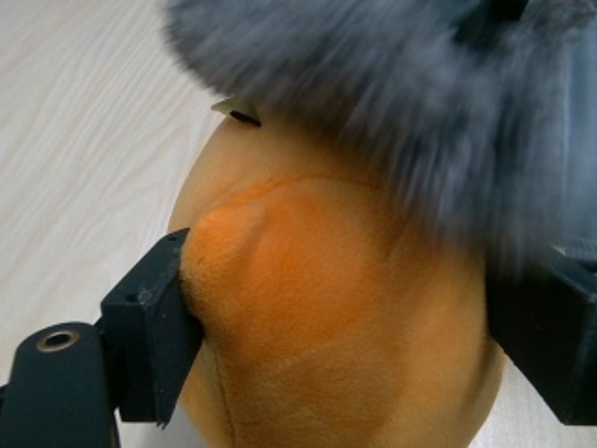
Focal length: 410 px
please estimate depth for the orange plush ball near <325, 308> Answer: About 7 cm
please estimate depth for point <295, 387> Answer: About 7 cm
please estimate depth for point <443, 353> Answer: About 8 cm
please estimate depth for point <269, 351> Answer: About 7 cm
please estimate depth for point <396, 424> Answer: About 8 cm
please estimate depth for point <319, 292> Answer: About 7 cm
Checking: how far is point <120, 47> from my camera right now? Answer: About 36 cm
